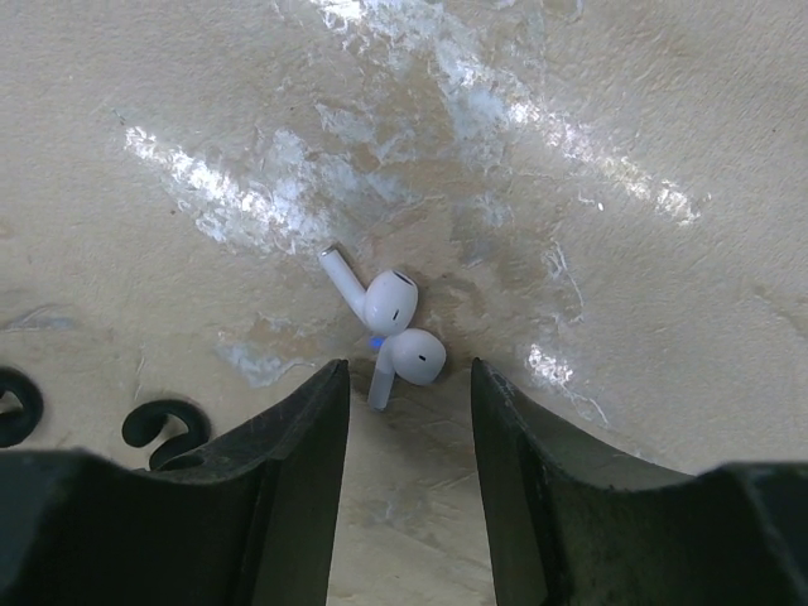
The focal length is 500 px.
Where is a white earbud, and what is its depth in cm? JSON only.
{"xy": [410, 354], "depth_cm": 14.4}
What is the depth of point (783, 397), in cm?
14.8
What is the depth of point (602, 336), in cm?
14.6
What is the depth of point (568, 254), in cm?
13.9
